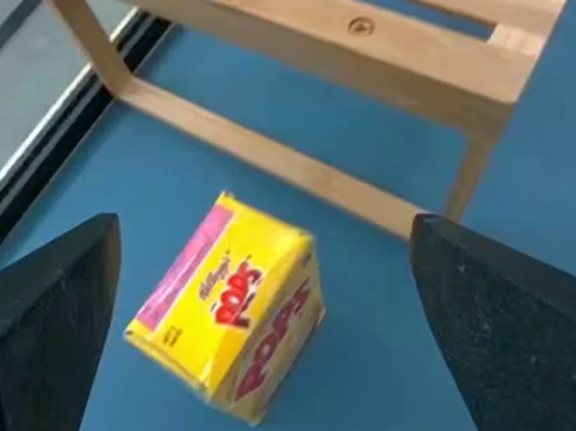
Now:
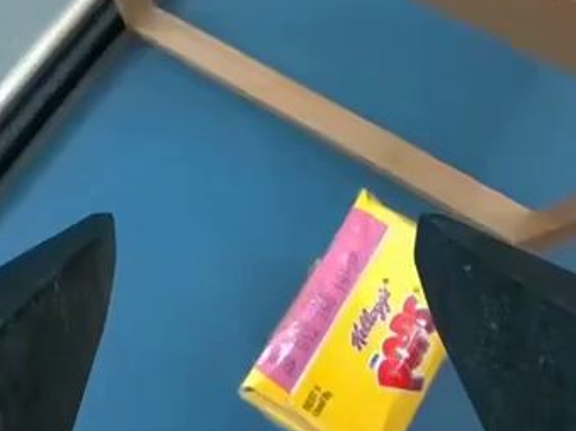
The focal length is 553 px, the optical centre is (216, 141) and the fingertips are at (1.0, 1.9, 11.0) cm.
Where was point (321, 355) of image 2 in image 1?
[177, 305]
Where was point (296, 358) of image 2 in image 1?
[161, 308]
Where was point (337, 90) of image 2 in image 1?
[278, 130]
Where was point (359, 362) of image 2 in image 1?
[202, 308]
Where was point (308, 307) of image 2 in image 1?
[173, 274]
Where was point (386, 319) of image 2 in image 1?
[225, 278]
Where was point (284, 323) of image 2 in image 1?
[159, 286]
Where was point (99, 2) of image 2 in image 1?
[88, 78]
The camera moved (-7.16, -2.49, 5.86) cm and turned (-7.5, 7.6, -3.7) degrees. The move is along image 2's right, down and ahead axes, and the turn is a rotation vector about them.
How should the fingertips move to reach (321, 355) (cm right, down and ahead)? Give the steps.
Match in image 1: (177, 305)
Lens distortion: small
With the camera's turn undone = (177, 305) rotated by (7.5, -7.6, 3.7) degrees = (96, 226)
Parallax in x = 96 − 321 = -225 px
Pixels from centre = 96 − 216 = -120 px
Depth = (focal length × move right − pixels from centre × move ahead) ÷ parallax = (553 × (-7.16) − (-120) × 5.86) ÷ (-225) = (-3959.48 − (-703.2)) ÷ (-225) = -3256.28 ÷ (-225) = 14.5 cm
Right of the camera = (x − centre x) × depth ÷ focal length = (321 − 216) × 14.5 ÷ 553 = 2.8 cm
Down from the camera = (y − centre y) × depth ÷ focal length = (355 − 141) × 14.5 ÷ 553 = 5.6 cm
Offset = (right, down, depth) − fingertips = (2.8, 5.6, 14.5) − (1.0, 1.9, 11.0) = (1.8, 3.7, 3.5) cm
Between the fingers? no
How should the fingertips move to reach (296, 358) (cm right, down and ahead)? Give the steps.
Match in image 1: (161, 308)
Lens distortion: small
With the camera's turn undone = (161, 308) rotated by (7.5, -7.6, 3.7) degrees = (80, 228)
Parallax in x = 80 − 296 = -216 px
Pixels from centre = 80 − 216 = -136 px
Depth = (focal length × move right − pixels from centre × move ahead) ÷ parallax = (553 × (-7.16) − (-136) × 5.86) ÷ (-216) = (-3959.48 − (-796.96)) ÷ (-216) = -3162.52 ÷ (-216) = 14.6 cm
Right of the camera = (x − centre x) × depth ÷ focal length = (296 − 216) × 14.6 ÷ 553 = 2.1 cm
Down from the camera = (y − centre y) × depth ÷ focal length = (358 − 141) × 14.6 ÷ 553 = 5.7 cm
Offset = (right, down, depth) − fingertips = (2.1, 5.7, 14.6) − (1.0, 1.9, 11.0) = (1.1, 3.8, 3.6) cm
Between the fingers? no
